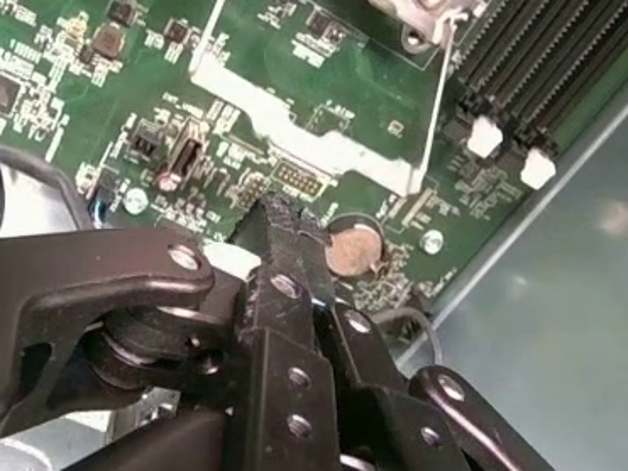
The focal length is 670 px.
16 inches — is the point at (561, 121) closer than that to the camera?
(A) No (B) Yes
(B)

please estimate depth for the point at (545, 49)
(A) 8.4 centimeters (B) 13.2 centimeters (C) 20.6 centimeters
(C)

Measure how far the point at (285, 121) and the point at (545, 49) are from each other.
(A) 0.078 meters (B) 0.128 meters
(A)

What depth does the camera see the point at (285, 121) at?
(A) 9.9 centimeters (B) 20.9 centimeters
(B)

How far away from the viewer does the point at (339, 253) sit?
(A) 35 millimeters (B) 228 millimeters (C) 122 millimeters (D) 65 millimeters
(B)

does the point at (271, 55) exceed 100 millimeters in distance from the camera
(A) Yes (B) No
(A)

